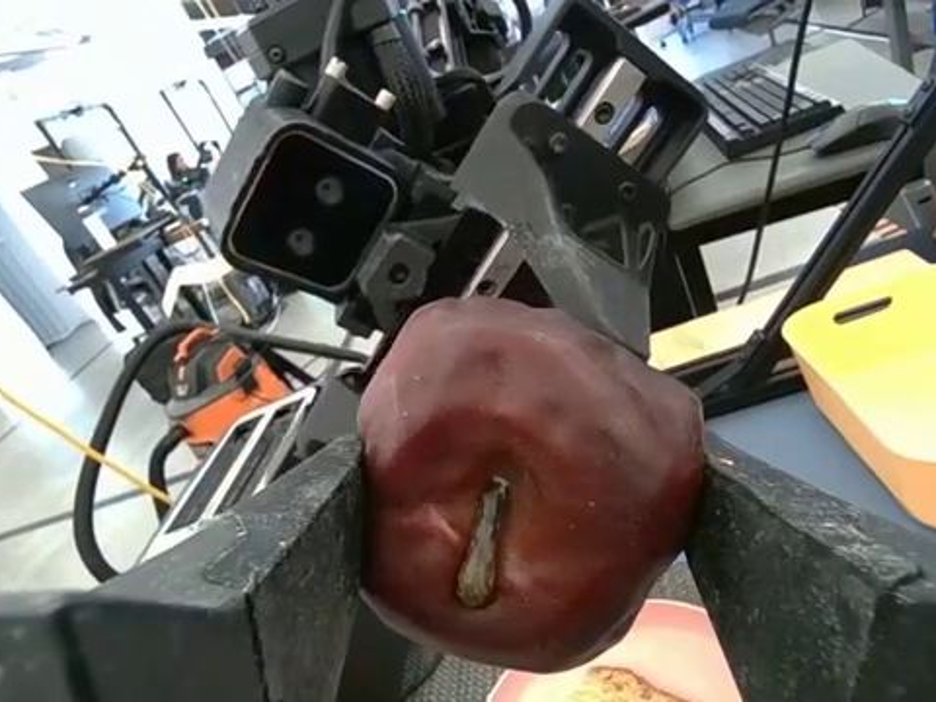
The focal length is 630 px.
[request] Need depth of the small dark red apple at column 533, row 437 from the camera. [cm] A rough figure will do.
[reply] 9 cm.
[request] Before the grasp: does the small dark red apple at column 533, row 437 fit within a 3 cm grip aperture?
[reply] Nope.
